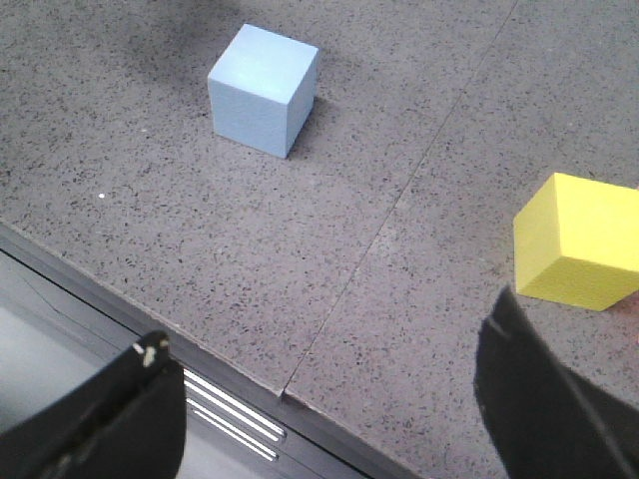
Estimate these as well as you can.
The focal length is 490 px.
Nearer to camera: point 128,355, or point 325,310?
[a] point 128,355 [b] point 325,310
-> a
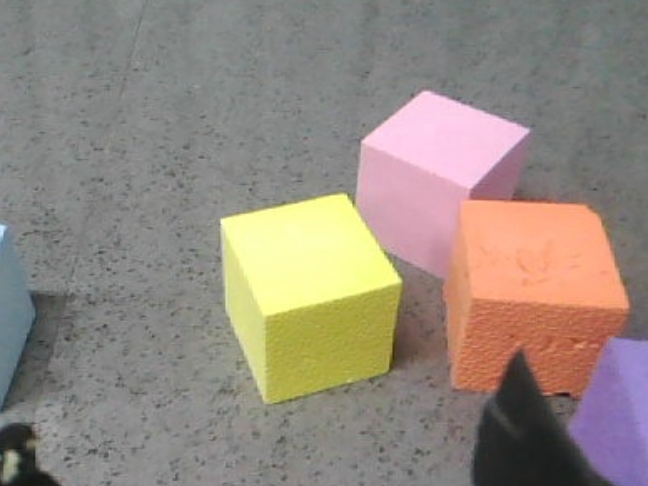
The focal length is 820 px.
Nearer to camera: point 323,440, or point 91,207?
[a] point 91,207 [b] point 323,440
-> b
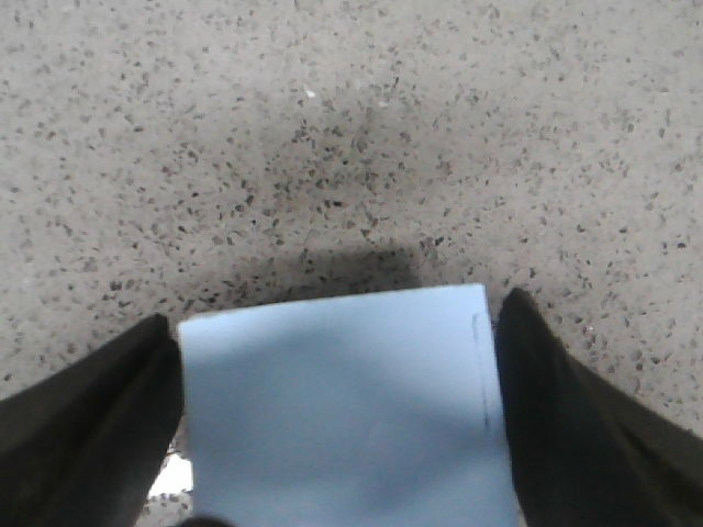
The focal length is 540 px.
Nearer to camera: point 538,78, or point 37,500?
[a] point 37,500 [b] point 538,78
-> a
